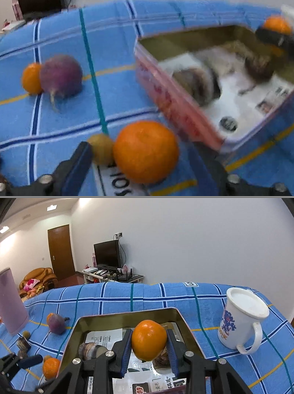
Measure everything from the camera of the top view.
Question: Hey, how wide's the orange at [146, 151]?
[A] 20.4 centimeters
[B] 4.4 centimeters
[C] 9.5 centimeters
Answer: [B] 4.4 centimeters

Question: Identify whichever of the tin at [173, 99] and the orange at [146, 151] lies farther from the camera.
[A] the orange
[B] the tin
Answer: [B] the tin

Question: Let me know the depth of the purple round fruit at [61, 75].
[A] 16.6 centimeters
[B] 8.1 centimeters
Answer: [A] 16.6 centimeters

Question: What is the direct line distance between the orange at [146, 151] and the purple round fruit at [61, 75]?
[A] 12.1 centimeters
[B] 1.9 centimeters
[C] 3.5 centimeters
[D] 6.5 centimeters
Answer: [A] 12.1 centimeters

